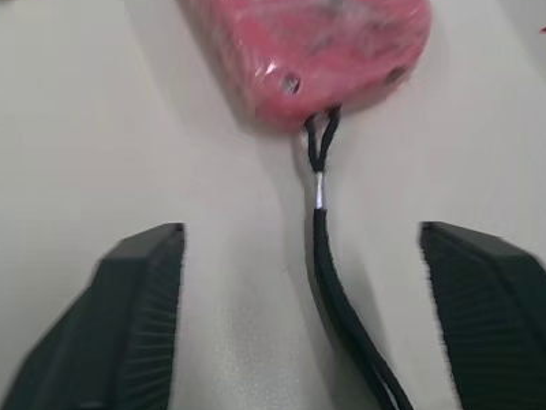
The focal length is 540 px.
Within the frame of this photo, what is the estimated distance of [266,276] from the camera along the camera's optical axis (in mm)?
121

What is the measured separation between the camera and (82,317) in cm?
6.9

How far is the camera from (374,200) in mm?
134

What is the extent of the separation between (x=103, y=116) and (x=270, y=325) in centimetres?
6.3

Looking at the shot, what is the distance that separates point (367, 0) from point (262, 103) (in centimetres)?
4.0

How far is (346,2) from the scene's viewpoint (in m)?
0.136

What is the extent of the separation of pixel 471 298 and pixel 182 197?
0.068 metres

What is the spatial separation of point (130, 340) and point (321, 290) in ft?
0.202

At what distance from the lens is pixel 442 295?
101mm

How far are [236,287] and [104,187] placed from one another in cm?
3.8

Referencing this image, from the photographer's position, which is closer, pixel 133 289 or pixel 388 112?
pixel 133 289

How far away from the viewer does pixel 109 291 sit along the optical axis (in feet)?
0.243

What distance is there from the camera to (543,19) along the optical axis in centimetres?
16.8

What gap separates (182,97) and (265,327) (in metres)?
0.060

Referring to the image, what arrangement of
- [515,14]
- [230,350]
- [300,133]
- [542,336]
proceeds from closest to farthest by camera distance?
[542,336] → [230,350] → [300,133] → [515,14]

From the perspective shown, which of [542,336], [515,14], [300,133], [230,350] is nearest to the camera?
[542,336]

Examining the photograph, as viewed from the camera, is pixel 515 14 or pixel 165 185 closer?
pixel 165 185

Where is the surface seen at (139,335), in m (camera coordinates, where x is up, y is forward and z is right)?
(-0.017, 0.070, -0.017)

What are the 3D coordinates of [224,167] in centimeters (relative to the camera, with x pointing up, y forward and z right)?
(0.9, 12.9, -1.2)

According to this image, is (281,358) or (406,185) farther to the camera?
(406,185)

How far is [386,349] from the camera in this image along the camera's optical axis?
12.0 cm

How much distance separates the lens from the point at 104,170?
12.3cm

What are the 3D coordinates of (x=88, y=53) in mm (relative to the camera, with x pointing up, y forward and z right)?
(38, 133, -46)
